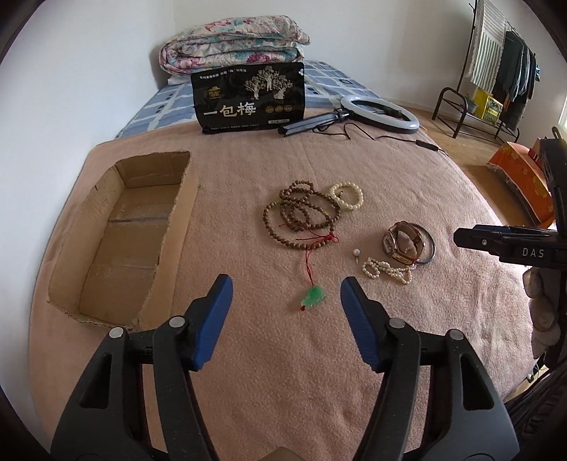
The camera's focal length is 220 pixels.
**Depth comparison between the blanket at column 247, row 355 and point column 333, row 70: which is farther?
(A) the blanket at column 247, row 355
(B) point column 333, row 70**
B

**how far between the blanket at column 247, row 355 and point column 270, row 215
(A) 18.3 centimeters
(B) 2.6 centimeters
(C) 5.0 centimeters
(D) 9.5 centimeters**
A

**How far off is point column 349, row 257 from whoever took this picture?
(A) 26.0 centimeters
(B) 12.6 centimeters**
A

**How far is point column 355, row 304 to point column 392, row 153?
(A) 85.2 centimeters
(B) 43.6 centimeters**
B

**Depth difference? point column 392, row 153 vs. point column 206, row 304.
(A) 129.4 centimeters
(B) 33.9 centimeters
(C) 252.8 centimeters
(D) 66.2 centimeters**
B

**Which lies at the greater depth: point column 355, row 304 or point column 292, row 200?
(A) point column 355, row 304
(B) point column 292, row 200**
B

